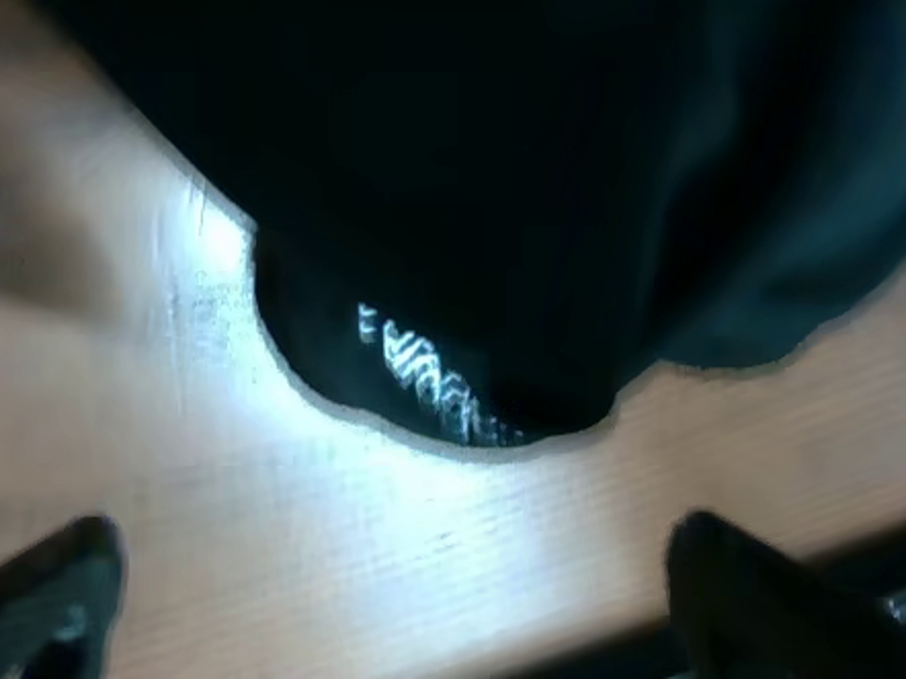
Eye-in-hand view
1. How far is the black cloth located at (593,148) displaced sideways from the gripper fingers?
right 3.2 cm
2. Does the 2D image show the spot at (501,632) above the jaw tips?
no
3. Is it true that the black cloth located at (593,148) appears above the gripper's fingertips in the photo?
yes
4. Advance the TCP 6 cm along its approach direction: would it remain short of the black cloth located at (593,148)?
no
